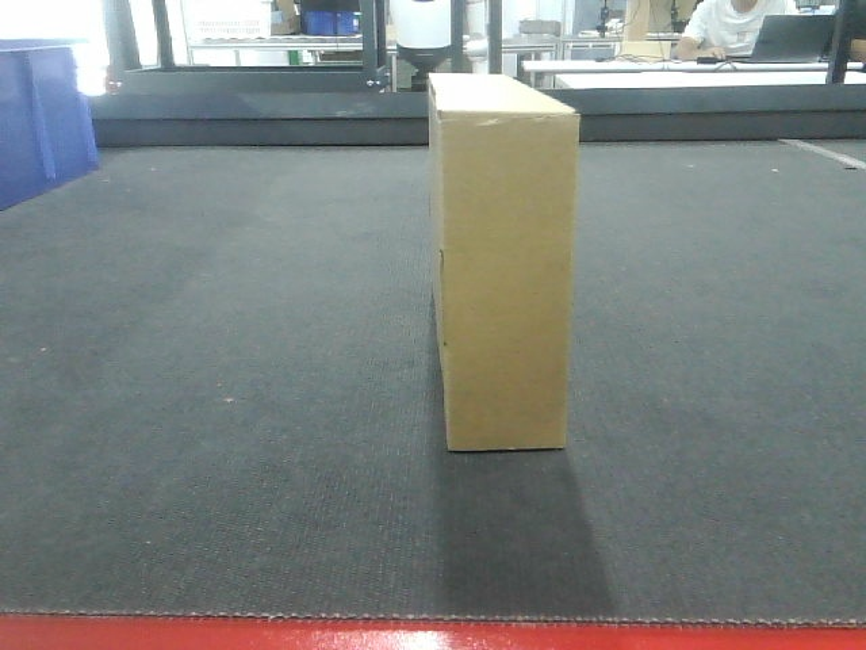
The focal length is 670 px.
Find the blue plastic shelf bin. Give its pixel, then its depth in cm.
(48, 133), 79.4 cm
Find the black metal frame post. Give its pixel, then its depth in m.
(372, 38), 1.752 m
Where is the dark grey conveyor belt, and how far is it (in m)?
(221, 366), 0.406 m
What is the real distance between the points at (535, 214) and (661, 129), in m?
0.854
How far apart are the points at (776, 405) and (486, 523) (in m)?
0.181
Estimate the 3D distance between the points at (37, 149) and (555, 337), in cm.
75.0
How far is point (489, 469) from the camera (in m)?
0.304
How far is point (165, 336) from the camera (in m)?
0.452
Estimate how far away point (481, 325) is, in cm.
28.2
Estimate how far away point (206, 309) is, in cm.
49.2
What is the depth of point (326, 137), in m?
1.054
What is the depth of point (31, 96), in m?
0.767
